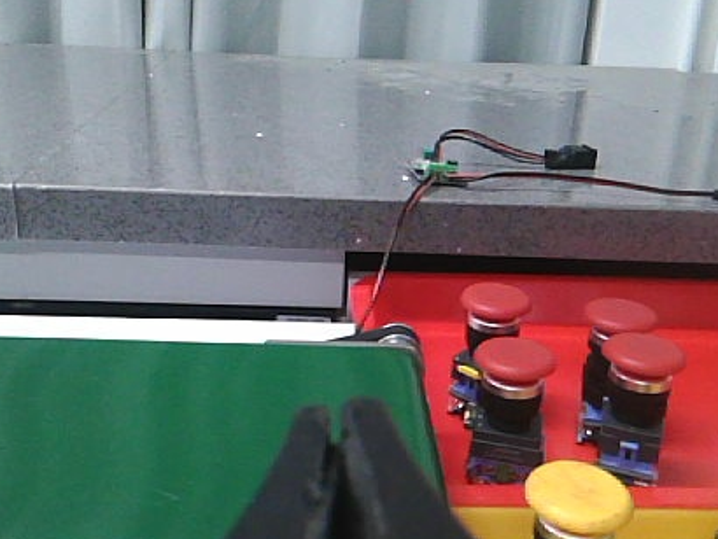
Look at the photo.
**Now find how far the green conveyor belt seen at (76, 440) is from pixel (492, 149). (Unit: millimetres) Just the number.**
421

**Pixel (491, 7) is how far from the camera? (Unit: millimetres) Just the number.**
1125

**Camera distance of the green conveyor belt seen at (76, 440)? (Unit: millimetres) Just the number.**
355

